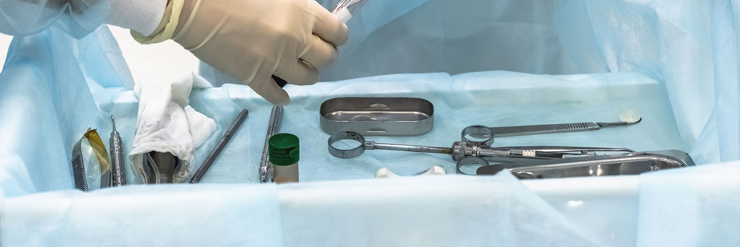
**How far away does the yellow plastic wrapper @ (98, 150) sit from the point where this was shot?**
599 millimetres

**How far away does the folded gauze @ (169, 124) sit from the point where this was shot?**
636 millimetres

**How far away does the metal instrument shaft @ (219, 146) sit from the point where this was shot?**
644 millimetres

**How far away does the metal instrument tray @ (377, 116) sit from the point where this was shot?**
703 millimetres

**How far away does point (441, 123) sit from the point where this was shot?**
695 millimetres

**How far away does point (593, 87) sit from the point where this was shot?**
721 millimetres

